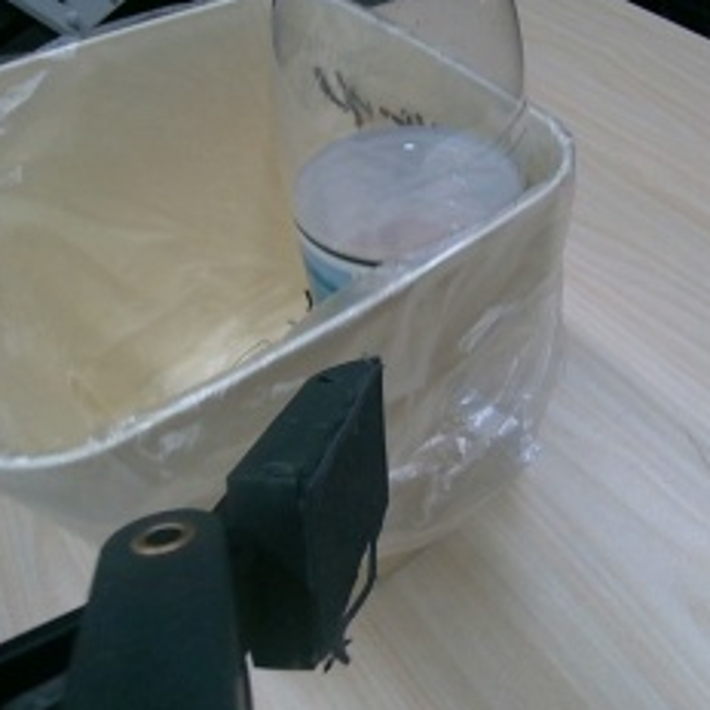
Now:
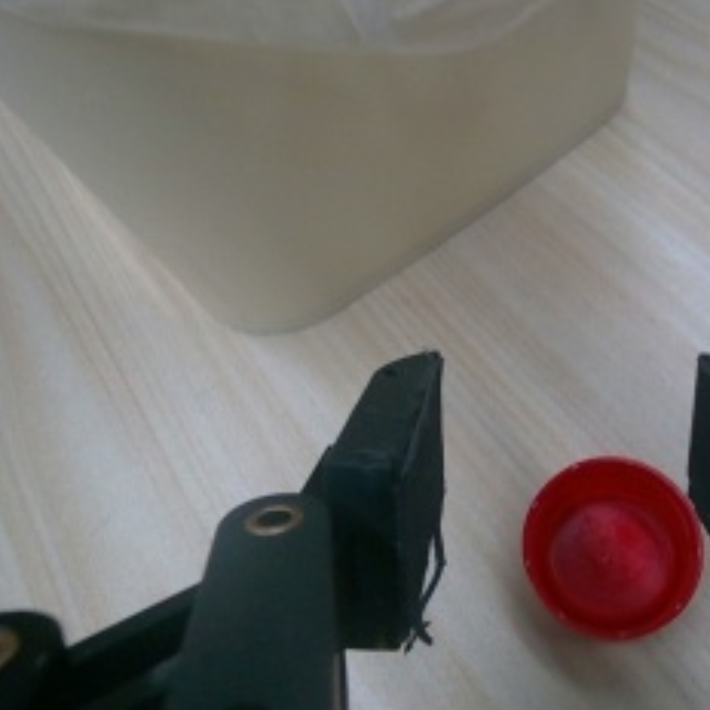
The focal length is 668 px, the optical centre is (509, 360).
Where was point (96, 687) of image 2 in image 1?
on the gripper
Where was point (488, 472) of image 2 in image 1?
out of view
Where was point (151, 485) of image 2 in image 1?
out of view
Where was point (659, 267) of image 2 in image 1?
[536, 603]
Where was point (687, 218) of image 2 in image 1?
[557, 563]
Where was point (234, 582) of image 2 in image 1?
on the gripper
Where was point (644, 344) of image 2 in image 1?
[523, 667]
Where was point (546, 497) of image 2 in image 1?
out of view
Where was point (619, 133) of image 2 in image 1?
[516, 487]
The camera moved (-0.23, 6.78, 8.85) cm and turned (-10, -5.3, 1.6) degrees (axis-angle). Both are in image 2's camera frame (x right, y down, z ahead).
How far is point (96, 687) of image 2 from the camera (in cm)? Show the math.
Same point in image 1: it moves with the camera, so can't triangulate
Depth by eye ≈ 5.8 cm
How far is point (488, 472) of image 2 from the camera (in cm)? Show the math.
Same point in image 1: out of view, so can't triangulate
Depth by eye ≈ 14.2 cm
